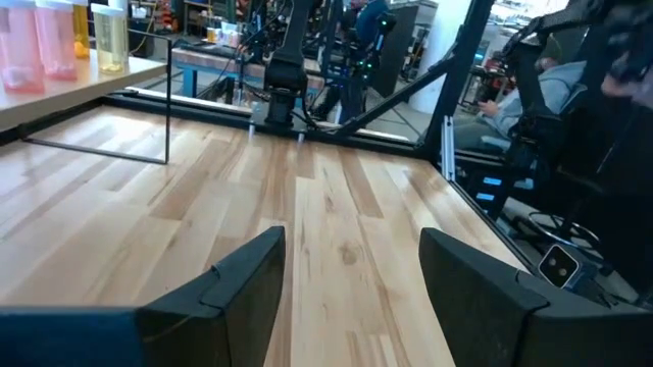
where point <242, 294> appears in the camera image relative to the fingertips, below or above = below
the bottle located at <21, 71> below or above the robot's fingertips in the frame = above
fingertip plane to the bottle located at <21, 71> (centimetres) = 14.7
